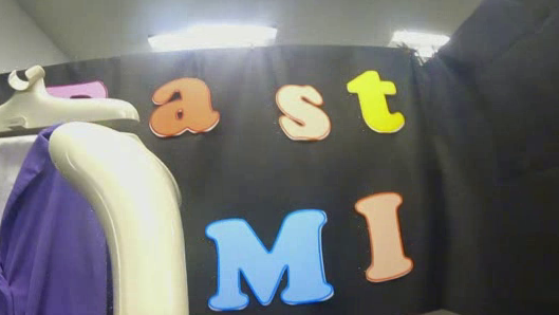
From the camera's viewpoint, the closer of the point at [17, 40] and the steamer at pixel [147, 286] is the steamer at pixel [147, 286].
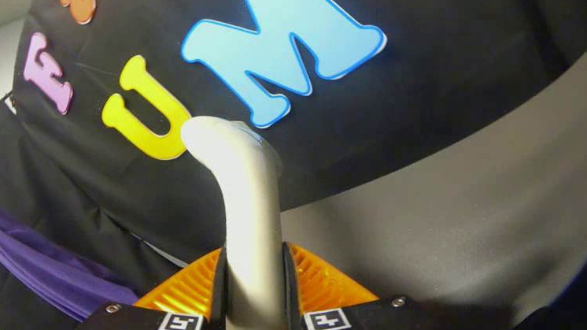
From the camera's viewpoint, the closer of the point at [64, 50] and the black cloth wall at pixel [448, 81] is the black cloth wall at pixel [448, 81].
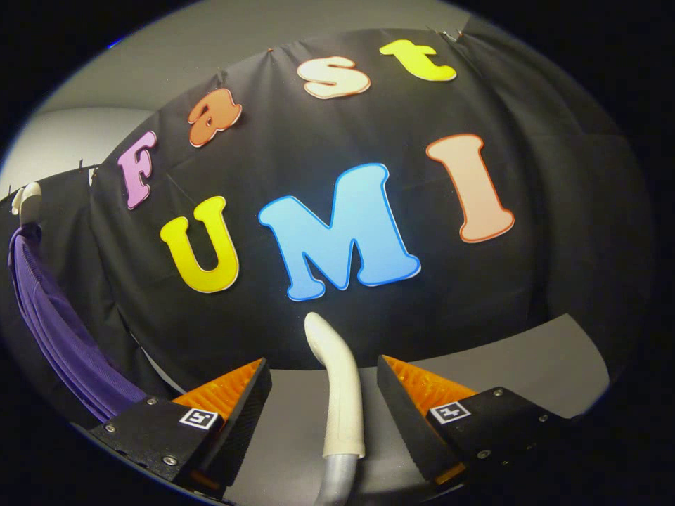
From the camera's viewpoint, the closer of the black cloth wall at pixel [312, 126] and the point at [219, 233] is the black cloth wall at pixel [312, 126].
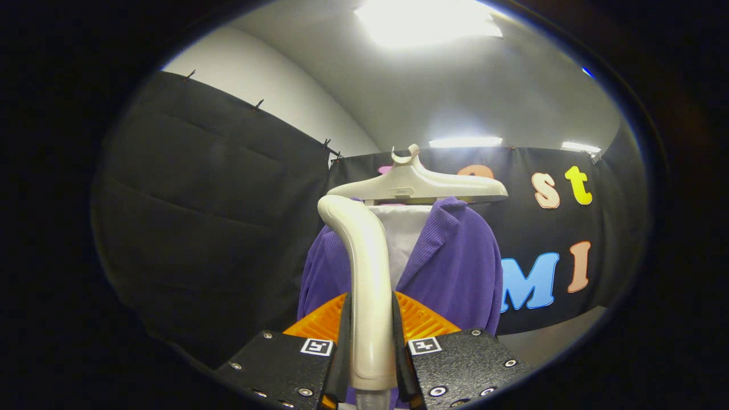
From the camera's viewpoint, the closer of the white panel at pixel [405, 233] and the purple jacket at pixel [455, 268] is the purple jacket.
